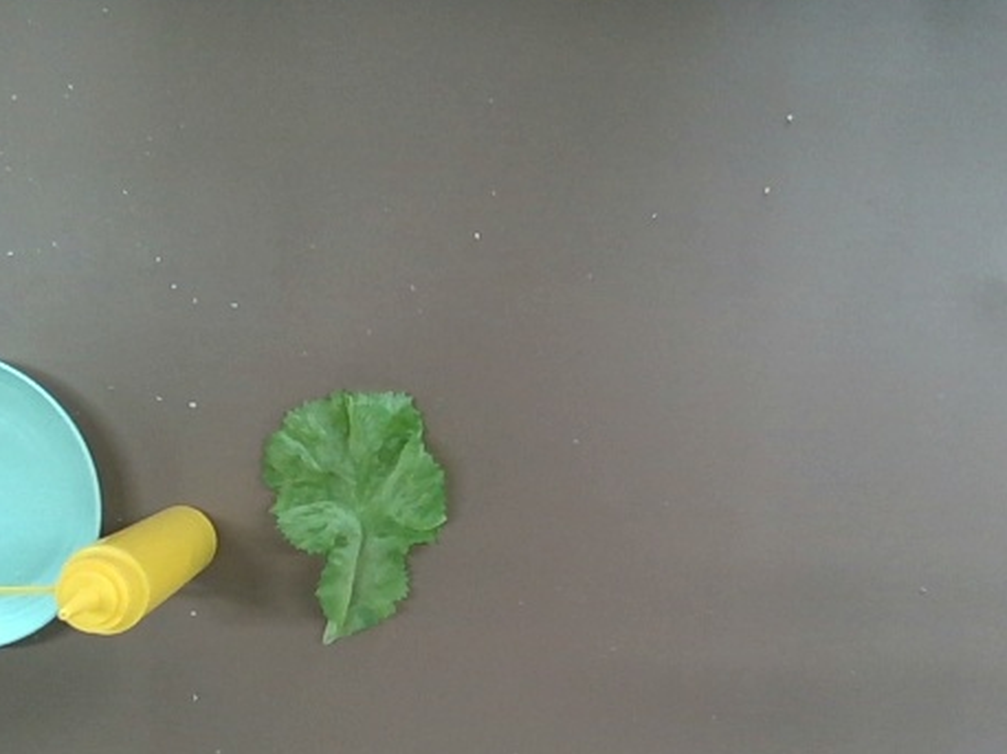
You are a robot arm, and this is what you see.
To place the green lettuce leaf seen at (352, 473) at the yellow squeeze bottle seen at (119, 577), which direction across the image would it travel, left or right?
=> left
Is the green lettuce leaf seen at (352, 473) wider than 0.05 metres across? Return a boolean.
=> True
